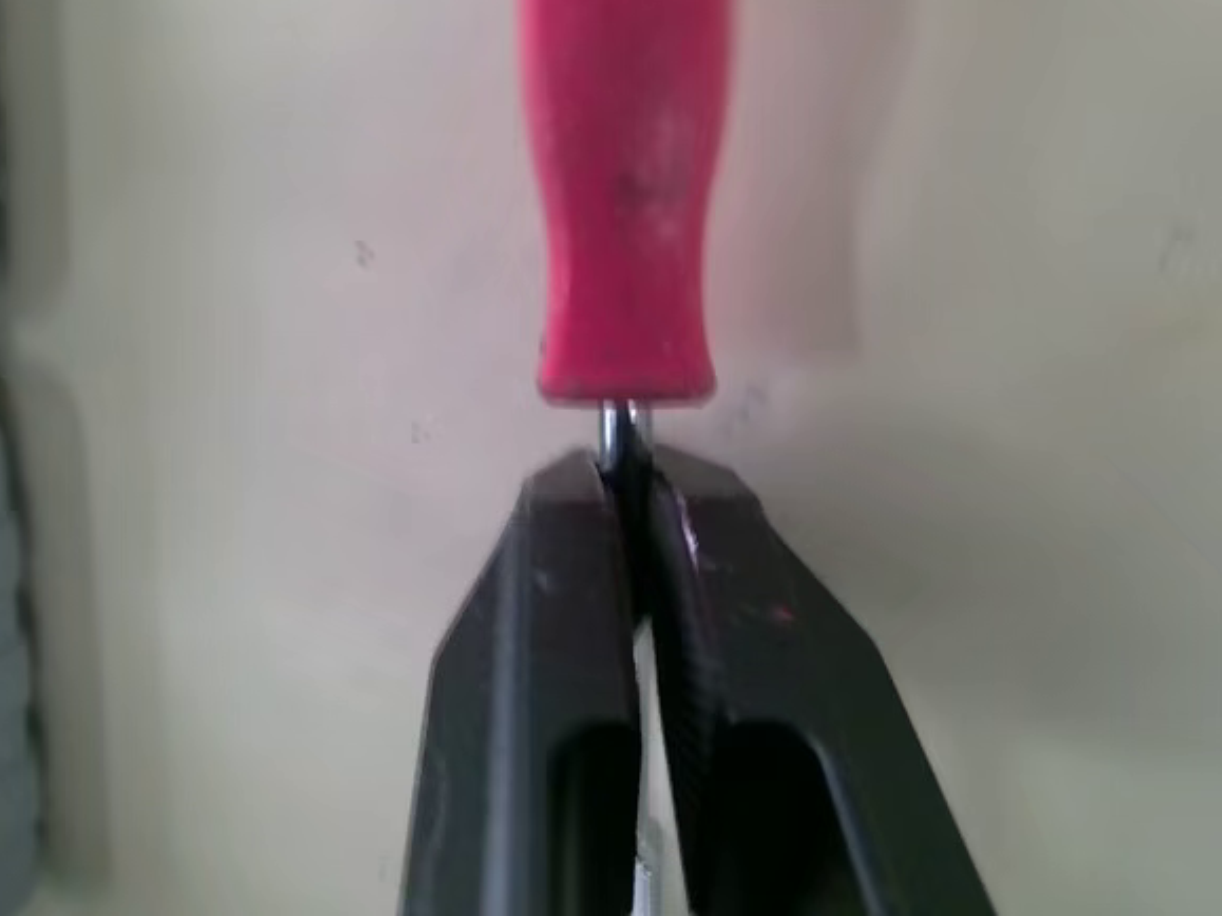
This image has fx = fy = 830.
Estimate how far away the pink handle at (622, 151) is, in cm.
8.3
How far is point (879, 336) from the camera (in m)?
0.100
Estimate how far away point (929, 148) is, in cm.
9.4
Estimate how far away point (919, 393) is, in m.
0.099
